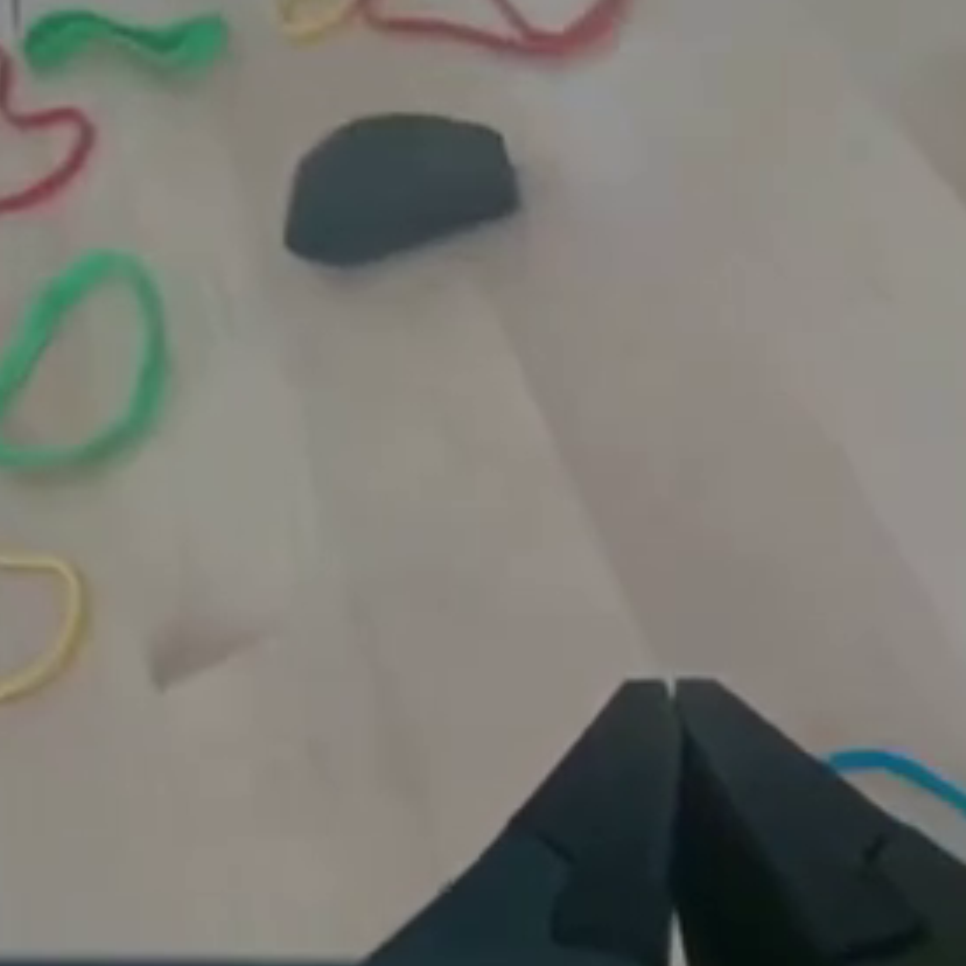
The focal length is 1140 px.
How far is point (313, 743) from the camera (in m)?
0.213
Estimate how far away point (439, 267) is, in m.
0.257
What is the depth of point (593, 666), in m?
0.204
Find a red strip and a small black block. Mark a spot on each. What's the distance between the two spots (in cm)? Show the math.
Red strip: at (61, 117), depth: about 32.3 cm
Small black block: at (404, 180), depth: about 24.8 cm
Gap across the image: about 11.7 cm
Depth gap = 32.3 - 24.8 = 7.5 cm
Total distance = sqrt(gap across the image^2 + depth gap^2) = sqrt(11.7^2 + 7.5^2) = 13.9 cm
